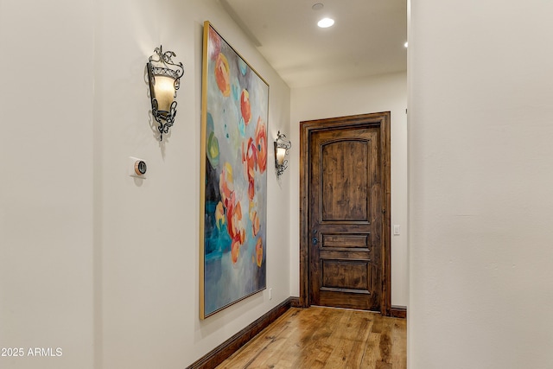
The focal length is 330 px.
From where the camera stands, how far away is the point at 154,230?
6.21 feet

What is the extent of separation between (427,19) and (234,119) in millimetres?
2233

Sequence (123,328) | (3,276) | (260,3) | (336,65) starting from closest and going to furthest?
1. (3,276)
2. (123,328)
3. (260,3)
4. (336,65)

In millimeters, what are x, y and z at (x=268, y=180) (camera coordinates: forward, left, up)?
(3598, 91, 48)

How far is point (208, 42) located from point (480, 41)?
82.6 inches

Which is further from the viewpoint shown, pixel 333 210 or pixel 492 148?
pixel 333 210

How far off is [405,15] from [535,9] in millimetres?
2513

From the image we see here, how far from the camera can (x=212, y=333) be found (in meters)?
2.46

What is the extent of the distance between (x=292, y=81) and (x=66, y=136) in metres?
3.24

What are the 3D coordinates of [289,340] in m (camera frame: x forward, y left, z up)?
(3.09, -0.13, -1.48)

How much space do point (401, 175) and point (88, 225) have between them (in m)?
3.39

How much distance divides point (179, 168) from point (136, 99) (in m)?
0.52

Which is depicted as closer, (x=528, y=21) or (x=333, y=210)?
(x=528, y=21)

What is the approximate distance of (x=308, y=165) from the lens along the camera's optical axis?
14.2 feet

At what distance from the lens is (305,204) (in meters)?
4.30

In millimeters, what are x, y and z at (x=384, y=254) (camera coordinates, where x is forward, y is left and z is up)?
(3922, -1297, -844)

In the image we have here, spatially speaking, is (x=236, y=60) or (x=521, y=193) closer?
(x=521, y=193)

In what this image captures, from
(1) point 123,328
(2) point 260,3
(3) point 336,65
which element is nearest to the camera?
(1) point 123,328

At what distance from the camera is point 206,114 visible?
234 cm

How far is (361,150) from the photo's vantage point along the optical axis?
13.6 feet

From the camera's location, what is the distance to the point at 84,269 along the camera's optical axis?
1440 millimetres

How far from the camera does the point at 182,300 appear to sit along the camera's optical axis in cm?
212

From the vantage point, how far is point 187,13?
2223 mm
